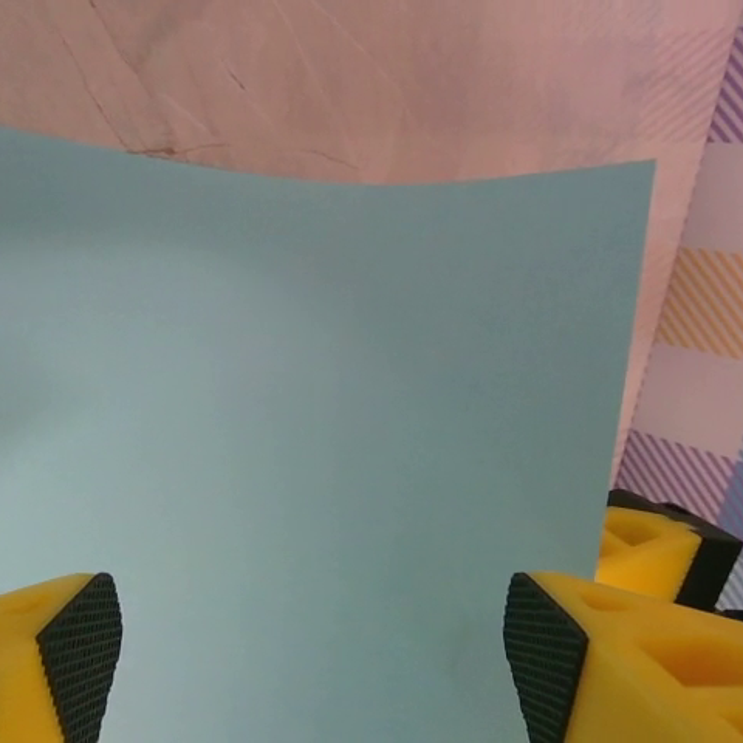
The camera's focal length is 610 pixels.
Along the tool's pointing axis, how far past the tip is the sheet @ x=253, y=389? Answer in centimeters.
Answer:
7.5 cm.
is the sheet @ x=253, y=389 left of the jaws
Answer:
Yes.
